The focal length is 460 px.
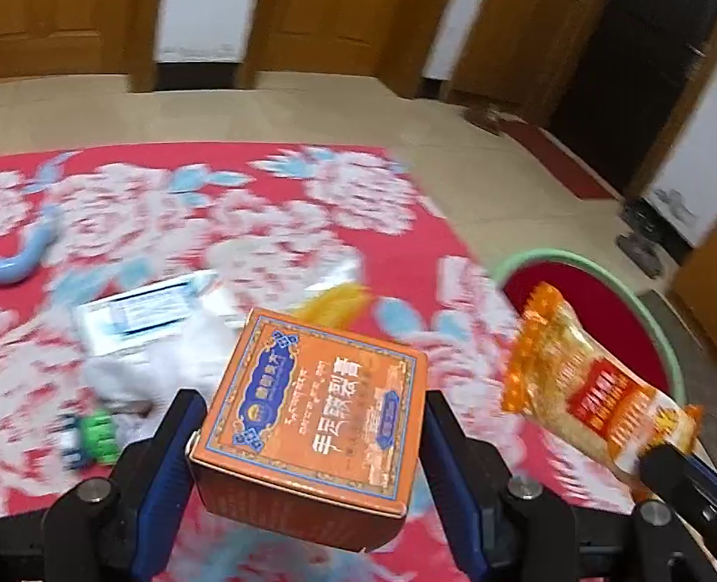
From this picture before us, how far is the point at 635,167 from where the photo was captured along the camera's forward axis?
2.257 metres

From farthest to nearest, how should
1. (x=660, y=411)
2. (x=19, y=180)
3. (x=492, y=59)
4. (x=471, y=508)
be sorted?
1. (x=492, y=59)
2. (x=19, y=180)
3. (x=660, y=411)
4. (x=471, y=508)

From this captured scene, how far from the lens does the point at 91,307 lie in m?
0.230

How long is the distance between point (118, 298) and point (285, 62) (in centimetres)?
211.5

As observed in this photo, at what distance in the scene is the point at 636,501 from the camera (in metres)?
0.165

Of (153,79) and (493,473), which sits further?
(153,79)

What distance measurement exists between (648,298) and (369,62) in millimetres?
1807

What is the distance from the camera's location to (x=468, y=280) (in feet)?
1.267

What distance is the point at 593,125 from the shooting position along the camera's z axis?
245.8cm

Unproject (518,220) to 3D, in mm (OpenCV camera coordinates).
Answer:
(619, -266, 1692)

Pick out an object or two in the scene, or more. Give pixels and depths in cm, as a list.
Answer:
- orange carton (321, 407): 10.1 cm

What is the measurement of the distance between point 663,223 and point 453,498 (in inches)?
103.24

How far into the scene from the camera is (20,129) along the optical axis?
3.937 ft

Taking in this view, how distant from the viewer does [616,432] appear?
0.511 ft

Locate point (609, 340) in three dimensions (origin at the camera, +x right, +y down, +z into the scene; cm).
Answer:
(30.4, 6.0, 49.9)

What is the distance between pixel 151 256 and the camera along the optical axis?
29.6 cm

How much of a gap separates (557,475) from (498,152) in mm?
2098

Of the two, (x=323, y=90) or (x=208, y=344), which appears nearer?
(x=208, y=344)
